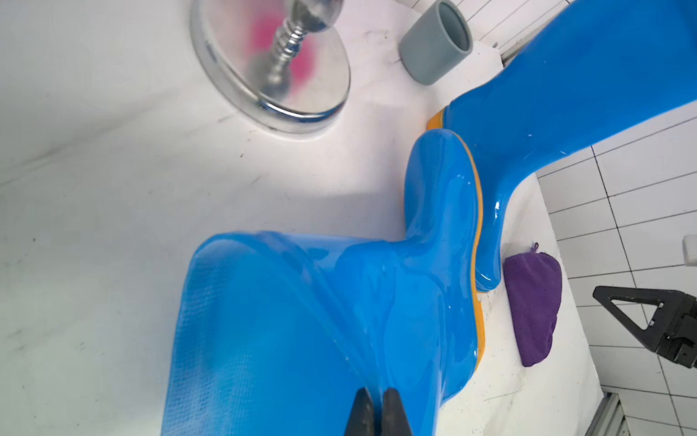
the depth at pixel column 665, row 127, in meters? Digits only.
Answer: 0.50
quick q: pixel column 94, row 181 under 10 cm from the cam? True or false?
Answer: false
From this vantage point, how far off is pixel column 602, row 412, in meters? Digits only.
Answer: 0.54
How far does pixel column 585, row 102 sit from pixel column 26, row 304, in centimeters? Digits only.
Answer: 42
